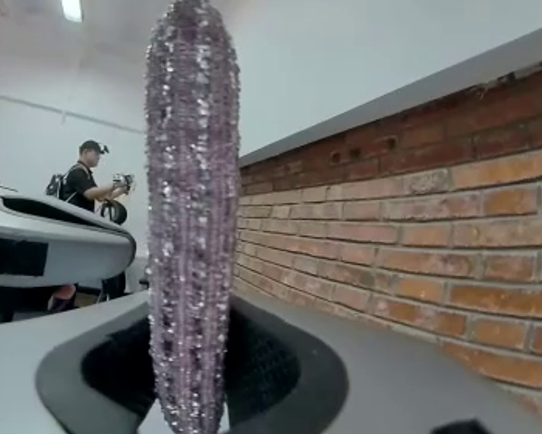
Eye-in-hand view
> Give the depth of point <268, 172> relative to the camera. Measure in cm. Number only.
112.1
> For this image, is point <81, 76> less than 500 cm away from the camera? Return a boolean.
true
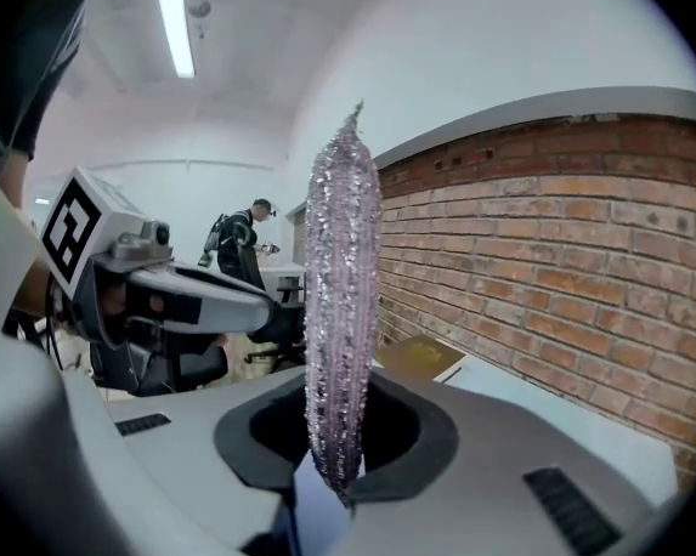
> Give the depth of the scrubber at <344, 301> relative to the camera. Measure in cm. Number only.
5.6
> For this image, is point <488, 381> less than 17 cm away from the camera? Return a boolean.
false
